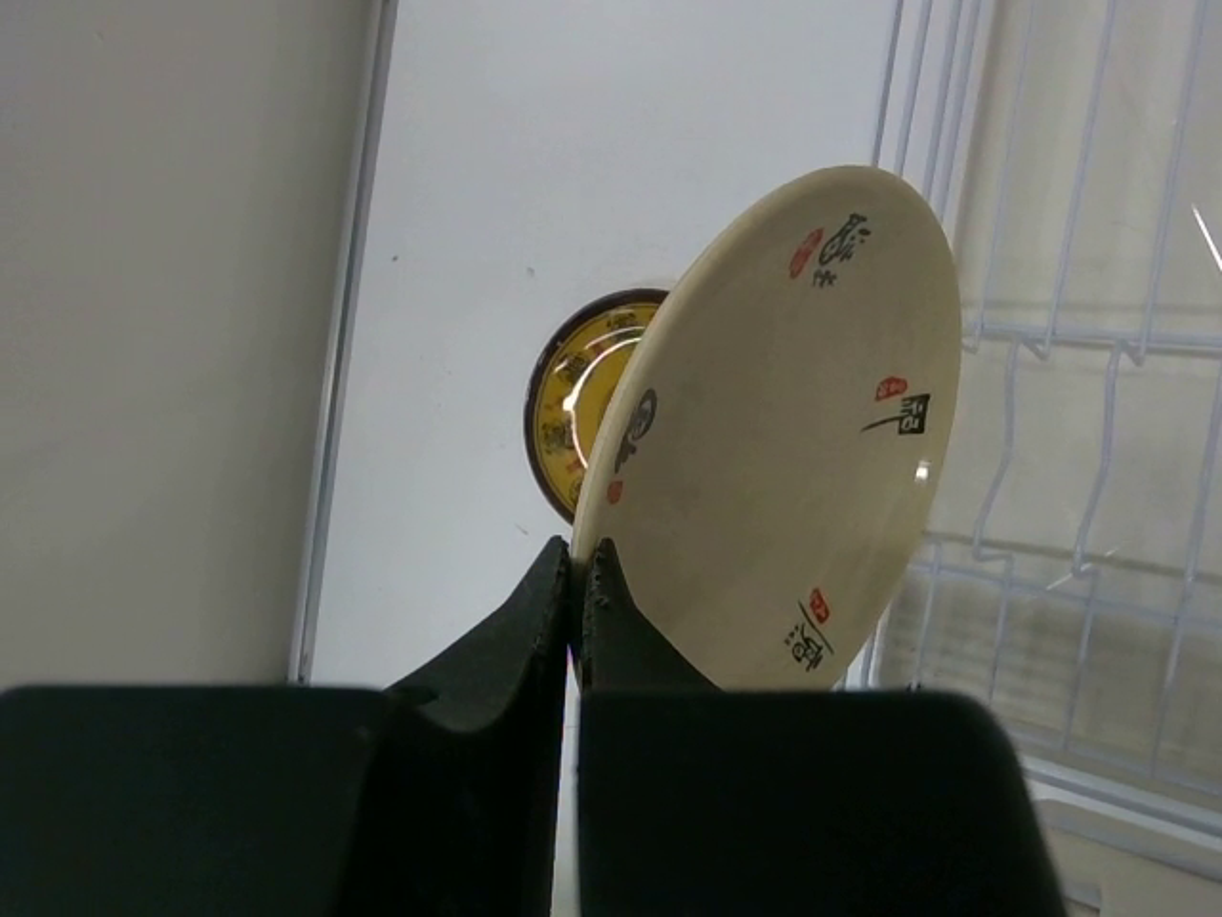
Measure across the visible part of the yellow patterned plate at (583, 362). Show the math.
Real size ≈ 12.3 cm
Edge pixels: (537, 482), (614, 295)
Apparent size = √((614 − 537)² + (482 − 295)²) = 202 px
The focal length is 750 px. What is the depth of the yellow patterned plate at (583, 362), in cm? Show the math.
Distance = focal length × real size / apparent size = 750 × 12.3 / 202 = 45.7 cm
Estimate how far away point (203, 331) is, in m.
0.53
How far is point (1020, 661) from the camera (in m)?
0.34
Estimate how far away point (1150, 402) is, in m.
0.32
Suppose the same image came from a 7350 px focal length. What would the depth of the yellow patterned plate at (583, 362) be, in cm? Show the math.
Distance = focal length × real size / apparent size = 7350 × 12.3 / 202 = 447.5 cm
